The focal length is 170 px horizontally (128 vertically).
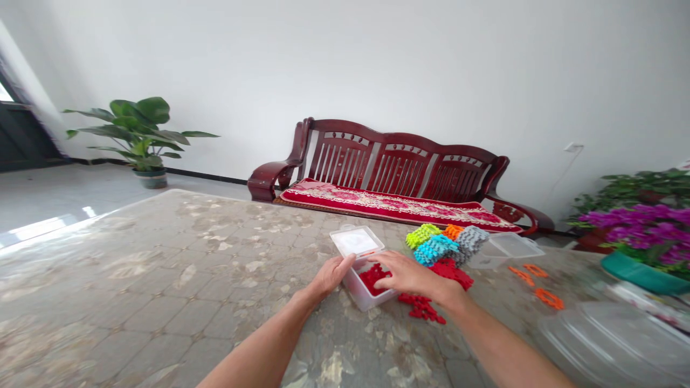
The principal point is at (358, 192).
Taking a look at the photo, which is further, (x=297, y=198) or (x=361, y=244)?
(x=297, y=198)

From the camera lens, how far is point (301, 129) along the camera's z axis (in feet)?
4.054

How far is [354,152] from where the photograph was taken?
4.481 feet

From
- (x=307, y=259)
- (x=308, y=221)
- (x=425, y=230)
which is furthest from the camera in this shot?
(x=308, y=221)

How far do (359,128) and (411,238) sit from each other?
1125 mm

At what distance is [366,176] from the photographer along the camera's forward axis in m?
1.432

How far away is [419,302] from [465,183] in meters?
1.485

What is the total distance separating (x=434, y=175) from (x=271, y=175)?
1249 mm

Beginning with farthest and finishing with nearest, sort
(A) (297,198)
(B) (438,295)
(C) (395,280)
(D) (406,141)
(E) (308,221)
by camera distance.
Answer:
(D) (406,141)
(A) (297,198)
(E) (308,221)
(C) (395,280)
(B) (438,295)

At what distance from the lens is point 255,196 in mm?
926

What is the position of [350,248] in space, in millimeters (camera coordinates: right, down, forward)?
(-19, 181, 410)

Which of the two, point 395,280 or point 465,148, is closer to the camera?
point 395,280

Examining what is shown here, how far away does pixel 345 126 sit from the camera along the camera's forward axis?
1.285 m

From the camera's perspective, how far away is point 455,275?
1.437 ft

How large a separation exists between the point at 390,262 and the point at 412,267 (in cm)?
4.3

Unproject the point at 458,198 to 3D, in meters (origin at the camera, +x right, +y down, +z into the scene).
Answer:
(0.934, 0.087, 1.577)

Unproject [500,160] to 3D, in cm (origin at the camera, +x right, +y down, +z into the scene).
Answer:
(117.5, -34.7, 140.3)

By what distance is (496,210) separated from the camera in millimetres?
1417

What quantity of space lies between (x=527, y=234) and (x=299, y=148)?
1748mm

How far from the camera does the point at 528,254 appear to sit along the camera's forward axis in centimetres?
53.2

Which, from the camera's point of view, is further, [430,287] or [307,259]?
[307,259]

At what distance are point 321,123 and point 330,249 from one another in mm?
1197

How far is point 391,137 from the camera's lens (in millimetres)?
1320
